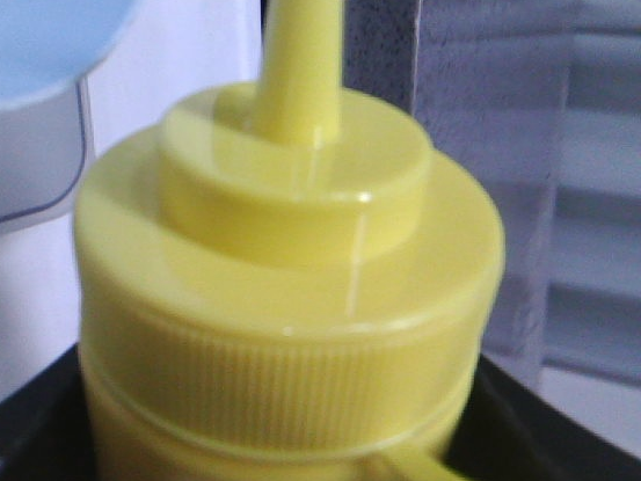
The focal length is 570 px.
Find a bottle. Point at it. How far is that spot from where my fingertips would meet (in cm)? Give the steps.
Where the fingertips would meet: at (281, 368), depth: about 11.7 cm
Bottle: at (291, 264), depth: about 6.9 cm
Ahead = object depth - fingertip depth = 6.9 - 11.7 = -4.8 cm
Right of the fingertips: about 0.0 cm
Down from the fingertips: about -2.5 cm
Straight-line distance = sqrt(ahead^2 + right^2 + down^2) = sqrt((-4.8)^2 + 0.0^2 + (-2.5)^2) = 5.4 cm
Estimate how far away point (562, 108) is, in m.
0.78
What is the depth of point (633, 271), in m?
0.84
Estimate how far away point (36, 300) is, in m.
0.23
